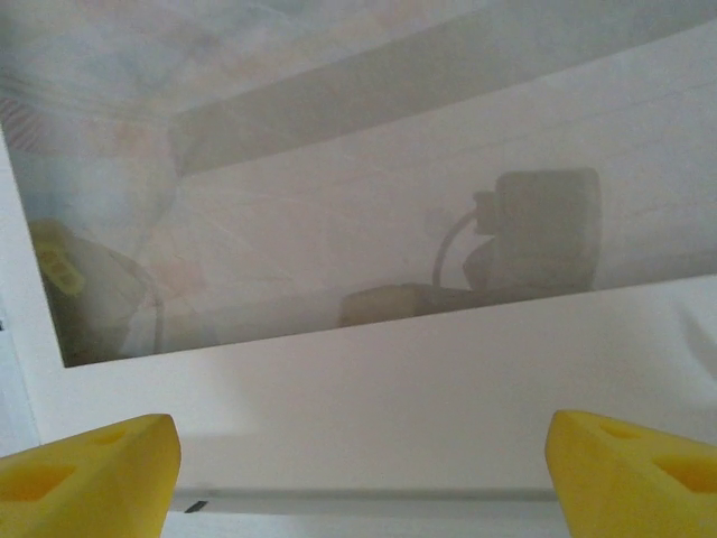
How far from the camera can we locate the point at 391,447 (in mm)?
144

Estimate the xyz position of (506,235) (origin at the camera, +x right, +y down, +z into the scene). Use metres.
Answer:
(0.043, -0.010, 0.124)

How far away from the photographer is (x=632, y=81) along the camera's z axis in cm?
10.9

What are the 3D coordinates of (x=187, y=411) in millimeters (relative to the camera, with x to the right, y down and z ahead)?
(-62, 53, 165)

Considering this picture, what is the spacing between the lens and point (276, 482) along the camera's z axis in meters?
0.159

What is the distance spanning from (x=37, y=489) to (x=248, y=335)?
89 millimetres

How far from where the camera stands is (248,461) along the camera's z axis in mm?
161

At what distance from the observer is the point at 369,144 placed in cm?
13.4

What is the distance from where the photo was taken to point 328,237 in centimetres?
14.3

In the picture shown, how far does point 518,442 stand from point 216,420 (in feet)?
0.343

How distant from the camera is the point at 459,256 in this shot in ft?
0.425

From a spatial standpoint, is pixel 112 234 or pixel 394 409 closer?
pixel 394 409

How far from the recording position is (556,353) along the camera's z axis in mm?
124

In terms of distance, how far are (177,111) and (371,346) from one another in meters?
0.107

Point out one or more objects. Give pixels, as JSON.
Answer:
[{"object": "clear pane", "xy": [337, 202]}]

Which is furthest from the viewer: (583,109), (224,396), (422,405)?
(224,396)

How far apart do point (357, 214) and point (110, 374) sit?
0.381 ft

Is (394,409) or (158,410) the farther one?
(158,410)
